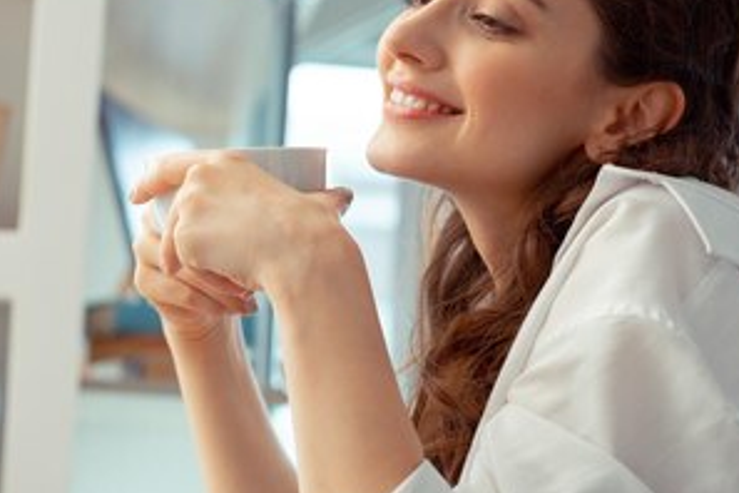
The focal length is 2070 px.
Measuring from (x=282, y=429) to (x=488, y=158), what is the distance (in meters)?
2.44

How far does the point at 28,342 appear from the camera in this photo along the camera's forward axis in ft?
8.94

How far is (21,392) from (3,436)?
0.06 meters

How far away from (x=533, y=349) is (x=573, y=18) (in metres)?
0.41

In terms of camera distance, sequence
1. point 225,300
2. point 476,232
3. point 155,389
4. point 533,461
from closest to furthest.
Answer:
point 533,461, point 225,300, point 476,232, point 155,389

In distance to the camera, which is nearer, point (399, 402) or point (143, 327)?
point (399, 402)

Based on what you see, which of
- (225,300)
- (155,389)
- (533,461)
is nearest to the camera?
(533,461)

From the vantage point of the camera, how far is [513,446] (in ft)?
3.53

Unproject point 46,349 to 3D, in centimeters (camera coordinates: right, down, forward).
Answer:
(-42, 13, 273)

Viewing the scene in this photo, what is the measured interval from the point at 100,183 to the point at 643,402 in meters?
2.44

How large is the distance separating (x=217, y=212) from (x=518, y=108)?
38 centimetres

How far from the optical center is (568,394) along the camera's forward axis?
109cm

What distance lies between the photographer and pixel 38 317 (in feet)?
8.97

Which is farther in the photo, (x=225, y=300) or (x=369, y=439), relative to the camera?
(x=225, y=300)

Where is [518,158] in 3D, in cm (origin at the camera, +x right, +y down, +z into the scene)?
(11, -6, 149)

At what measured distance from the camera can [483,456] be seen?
110 cm

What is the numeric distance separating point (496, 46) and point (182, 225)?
37 centimetres

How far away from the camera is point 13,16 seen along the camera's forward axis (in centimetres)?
299

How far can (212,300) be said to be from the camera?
134 cm

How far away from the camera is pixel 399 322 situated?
3.58 metres

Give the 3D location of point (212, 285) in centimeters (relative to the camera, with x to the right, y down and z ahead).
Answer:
(-10, 2, 129)

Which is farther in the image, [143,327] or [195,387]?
[143,327]

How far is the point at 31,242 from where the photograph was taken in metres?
2.75
